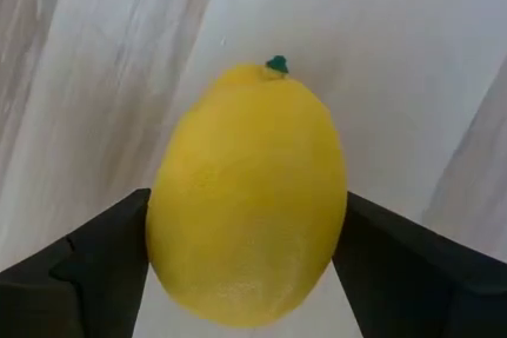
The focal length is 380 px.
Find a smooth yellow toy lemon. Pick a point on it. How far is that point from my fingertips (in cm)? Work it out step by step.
Where the fingertips would meet: pixel (237, 206), depth ≈ 11.0 cm
Smooth yellow toy lemon: pixel (247, 212), depth ≈ 8.0 cm
Ahead = object depth - fingertip depth = 8.0 - 11.0 = -3.0 cm
Right of the fingertips ≈ -0.1 cm
Down from the fingertips ≈ -0.4 cm
Total distance = √(ahead² + right² + down²) = √((-3.0)² + (-0.1)² + (-0.4)²) = 3.0 cm
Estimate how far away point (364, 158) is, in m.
0.122
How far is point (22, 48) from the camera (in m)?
0.122
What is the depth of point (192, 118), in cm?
8.8
